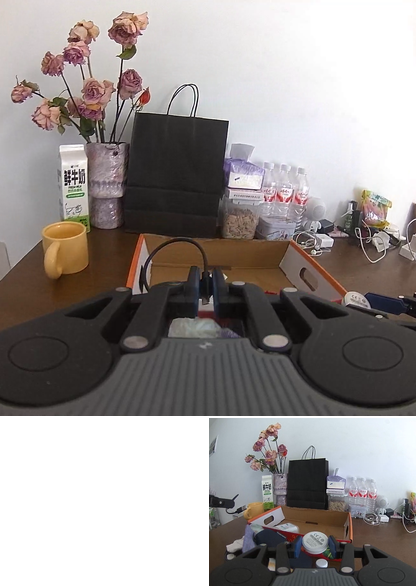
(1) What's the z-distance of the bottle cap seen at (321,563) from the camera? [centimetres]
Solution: 23.3 cm
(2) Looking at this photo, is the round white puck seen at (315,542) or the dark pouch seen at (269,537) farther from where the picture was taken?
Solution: the dark pouch
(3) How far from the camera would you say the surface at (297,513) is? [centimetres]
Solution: 50.6 cm
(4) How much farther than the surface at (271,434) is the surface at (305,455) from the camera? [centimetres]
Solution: 25.4 cm
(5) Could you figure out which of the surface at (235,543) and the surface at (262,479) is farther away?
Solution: the surface at (262,479)
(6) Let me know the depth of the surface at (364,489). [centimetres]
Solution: 62.3 cm
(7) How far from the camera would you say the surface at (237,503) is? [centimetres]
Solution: 107.7 cm
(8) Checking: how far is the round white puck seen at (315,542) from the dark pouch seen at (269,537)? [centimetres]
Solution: 13.1 cm
